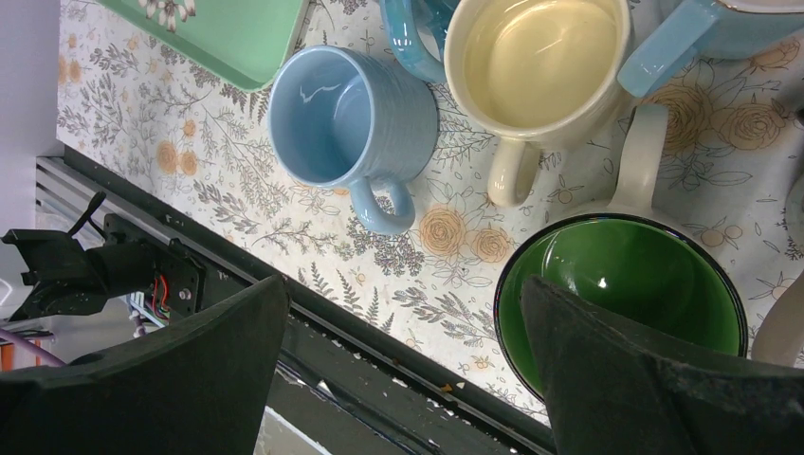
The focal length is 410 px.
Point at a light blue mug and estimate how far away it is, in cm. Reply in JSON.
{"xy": [353, 118], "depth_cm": 34.8}
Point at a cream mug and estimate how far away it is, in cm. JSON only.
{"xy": [537, 51], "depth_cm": 27.8}
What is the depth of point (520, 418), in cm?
33.9
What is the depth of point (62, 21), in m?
0.549
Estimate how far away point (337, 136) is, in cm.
35.1
